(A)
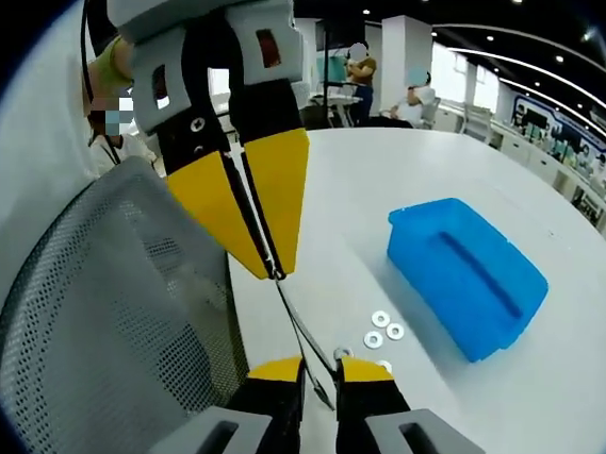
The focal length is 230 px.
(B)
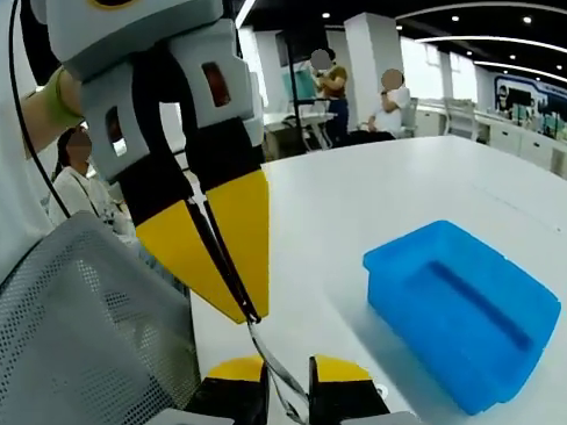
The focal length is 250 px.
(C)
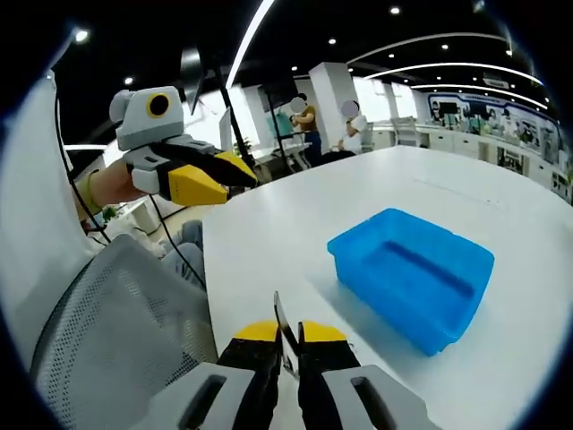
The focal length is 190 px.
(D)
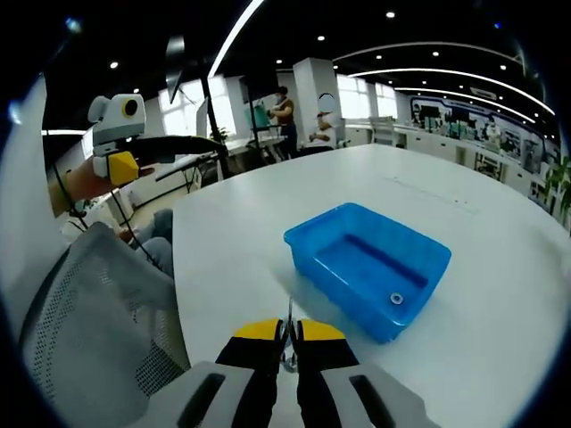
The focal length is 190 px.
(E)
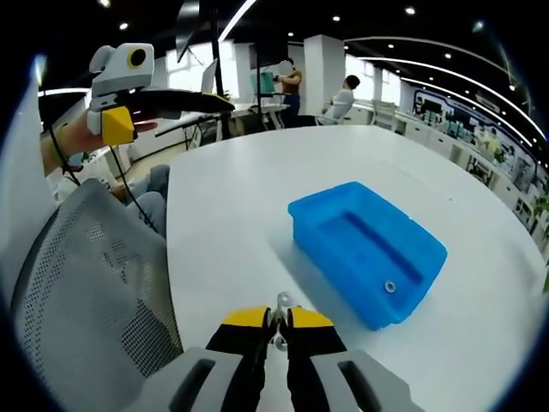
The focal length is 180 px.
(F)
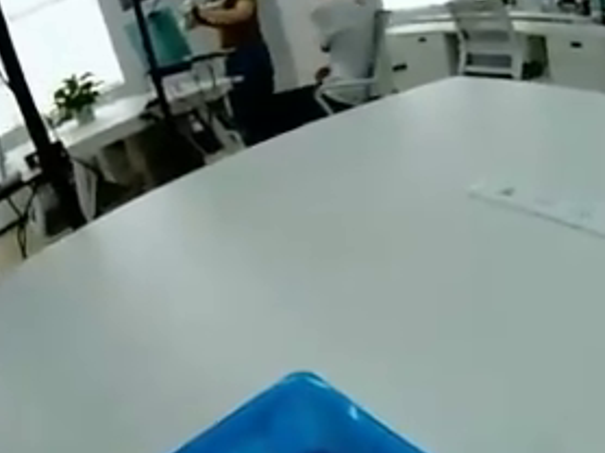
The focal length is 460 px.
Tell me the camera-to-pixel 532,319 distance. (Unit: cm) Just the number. 26.7
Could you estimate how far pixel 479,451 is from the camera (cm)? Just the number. 19.2
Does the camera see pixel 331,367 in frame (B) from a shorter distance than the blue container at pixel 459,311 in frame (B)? Yes.
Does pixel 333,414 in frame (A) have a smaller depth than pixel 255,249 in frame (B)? No.
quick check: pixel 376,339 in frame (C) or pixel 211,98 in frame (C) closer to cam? pixel 376,339 in frame (C)
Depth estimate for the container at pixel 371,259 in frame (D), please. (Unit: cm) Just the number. 23.2
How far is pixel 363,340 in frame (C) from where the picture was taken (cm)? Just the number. 14.6
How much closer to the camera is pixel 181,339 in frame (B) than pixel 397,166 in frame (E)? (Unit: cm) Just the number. 22.0
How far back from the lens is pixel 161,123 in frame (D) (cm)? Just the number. 290.7
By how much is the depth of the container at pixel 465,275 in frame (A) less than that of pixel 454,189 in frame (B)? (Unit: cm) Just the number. 20.9
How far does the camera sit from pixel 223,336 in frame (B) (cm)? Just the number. 20.2
